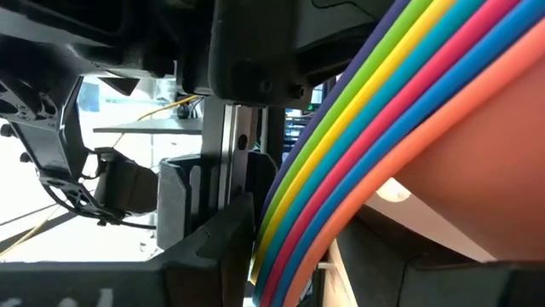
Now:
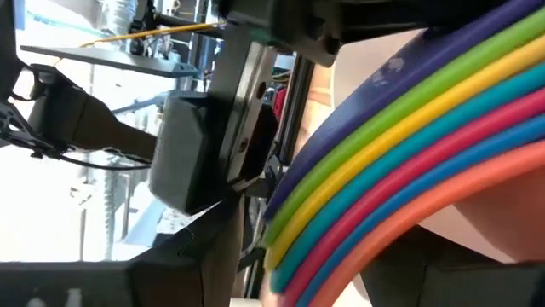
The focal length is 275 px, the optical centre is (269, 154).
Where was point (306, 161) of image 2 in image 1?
moved
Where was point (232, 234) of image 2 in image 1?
on the gripper
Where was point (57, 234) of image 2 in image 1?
hidden
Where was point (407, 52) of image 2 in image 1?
moved
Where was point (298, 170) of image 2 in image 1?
moved
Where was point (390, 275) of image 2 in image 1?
on the gripper
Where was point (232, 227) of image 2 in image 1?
on the gripper
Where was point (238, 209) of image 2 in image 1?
on the gripper
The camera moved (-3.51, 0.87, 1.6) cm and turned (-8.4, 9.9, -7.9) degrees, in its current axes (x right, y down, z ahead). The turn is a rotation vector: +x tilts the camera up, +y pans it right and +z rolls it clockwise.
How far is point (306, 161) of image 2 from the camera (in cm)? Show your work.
Match in image 1: it moved, so can't triangulate
Depth ≈ 8.1 cm
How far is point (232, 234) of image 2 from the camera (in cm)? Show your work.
Match in image 1: it moves with the camera, so can't triangulate
Depth ≈ 8.5 cm
